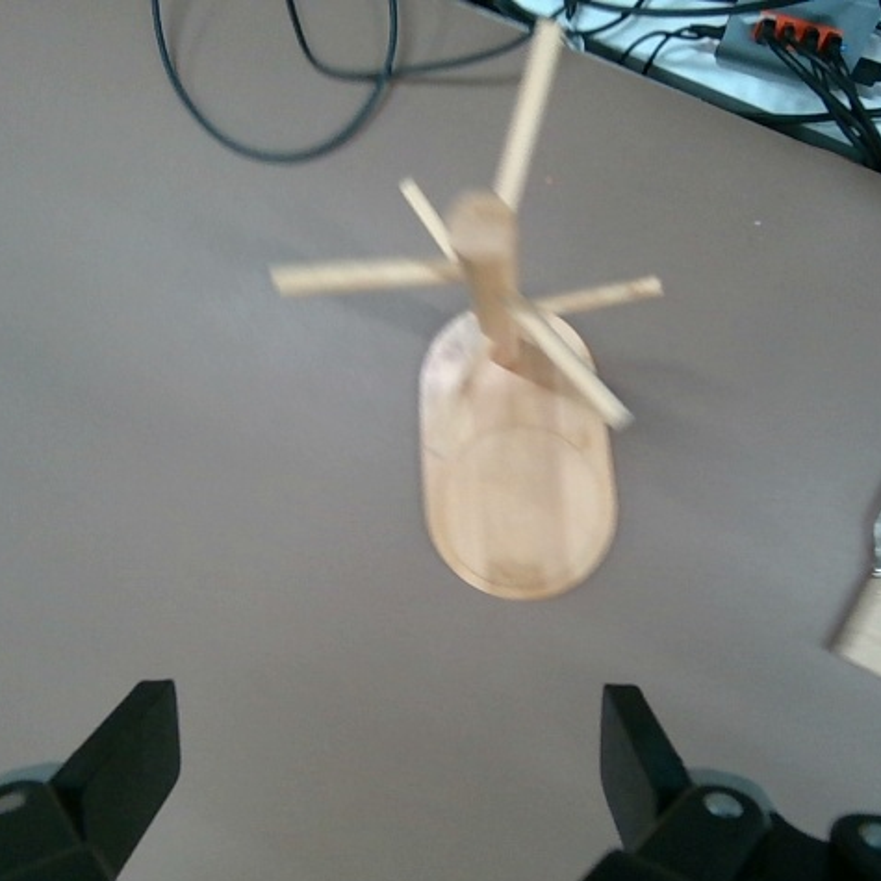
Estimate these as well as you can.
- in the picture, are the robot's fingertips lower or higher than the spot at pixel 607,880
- higher
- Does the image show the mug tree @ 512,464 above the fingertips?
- yes
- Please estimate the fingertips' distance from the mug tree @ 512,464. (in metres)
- 0.378m
